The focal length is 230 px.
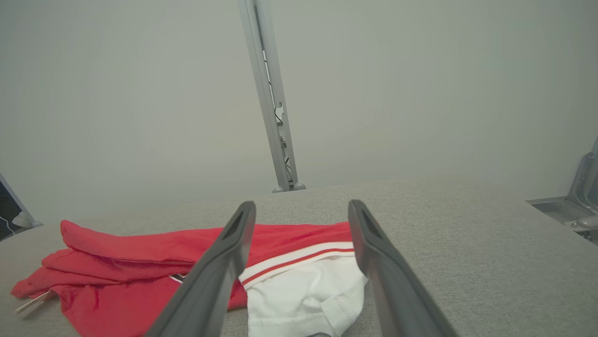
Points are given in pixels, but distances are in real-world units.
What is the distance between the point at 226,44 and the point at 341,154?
0.439 metres

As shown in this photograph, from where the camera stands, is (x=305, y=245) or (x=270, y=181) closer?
(x=305, y=245)

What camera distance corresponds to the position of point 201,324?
56mm

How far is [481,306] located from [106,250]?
38.7 cm

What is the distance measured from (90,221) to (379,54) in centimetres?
77.9

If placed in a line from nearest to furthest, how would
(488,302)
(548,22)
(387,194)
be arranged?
(488,302), (387,194), (548,22)

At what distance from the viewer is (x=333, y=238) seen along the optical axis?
0.248 meters

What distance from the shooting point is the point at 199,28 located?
0.574 metres

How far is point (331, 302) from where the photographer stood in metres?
0.176

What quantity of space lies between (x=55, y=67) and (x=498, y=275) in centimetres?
100.5

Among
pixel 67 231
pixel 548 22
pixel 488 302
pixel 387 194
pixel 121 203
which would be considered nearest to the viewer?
pixel 488 302

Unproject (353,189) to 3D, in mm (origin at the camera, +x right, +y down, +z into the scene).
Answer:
(103, 39, 419)

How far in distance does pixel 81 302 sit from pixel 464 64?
863mm

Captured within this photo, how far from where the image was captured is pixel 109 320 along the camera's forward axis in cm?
21.9

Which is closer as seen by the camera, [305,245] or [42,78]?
[305,245]

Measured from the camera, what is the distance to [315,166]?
72.9 cm

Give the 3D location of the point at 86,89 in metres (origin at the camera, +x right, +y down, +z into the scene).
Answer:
(-0.587, -0.218, 0.616)

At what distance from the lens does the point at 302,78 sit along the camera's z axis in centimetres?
62.9

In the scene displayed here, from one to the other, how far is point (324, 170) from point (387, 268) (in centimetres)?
66.7

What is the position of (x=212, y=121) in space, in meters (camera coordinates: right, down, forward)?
(-0.245, -0.132, 0.666)

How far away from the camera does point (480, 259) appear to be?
23.7cm

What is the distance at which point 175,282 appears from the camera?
0.768 ft

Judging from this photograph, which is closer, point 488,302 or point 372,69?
point 488,302
